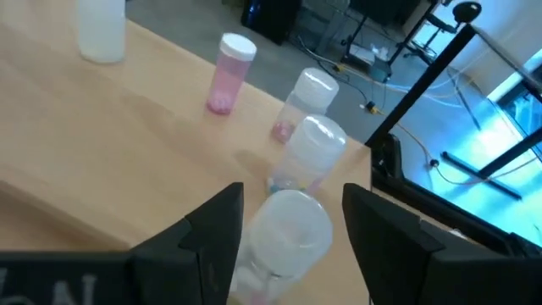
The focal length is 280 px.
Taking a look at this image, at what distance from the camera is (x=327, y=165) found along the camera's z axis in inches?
6.83

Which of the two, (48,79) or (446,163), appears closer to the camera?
(48,79)

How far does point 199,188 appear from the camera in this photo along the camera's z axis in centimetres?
17.9

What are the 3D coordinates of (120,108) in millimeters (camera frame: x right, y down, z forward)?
(-110, -31, 200)

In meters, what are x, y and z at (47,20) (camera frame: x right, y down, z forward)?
(-0.194, -0.113, 0.236)

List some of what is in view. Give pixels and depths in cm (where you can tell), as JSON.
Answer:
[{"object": "white bottle", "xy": [102, 30], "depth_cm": 21.1}, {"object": "clear medicine bottle", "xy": [284, 233]}, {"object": "pink bottle", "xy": [229, 71], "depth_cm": 21.8}]

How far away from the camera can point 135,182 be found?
165 mm

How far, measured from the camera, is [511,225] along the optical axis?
2098 mm

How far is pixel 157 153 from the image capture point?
0.608ft

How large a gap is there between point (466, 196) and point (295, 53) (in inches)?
75.00

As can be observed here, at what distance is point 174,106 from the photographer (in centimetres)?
22.3

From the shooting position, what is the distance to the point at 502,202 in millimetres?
2277

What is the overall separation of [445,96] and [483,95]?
86.3 cm

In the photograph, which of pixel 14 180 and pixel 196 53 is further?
pixel 196 53

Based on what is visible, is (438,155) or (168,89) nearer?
(168,89)

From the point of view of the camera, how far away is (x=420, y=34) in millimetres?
3940

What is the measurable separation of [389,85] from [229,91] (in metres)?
3.130

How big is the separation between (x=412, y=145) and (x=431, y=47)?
236.3cm
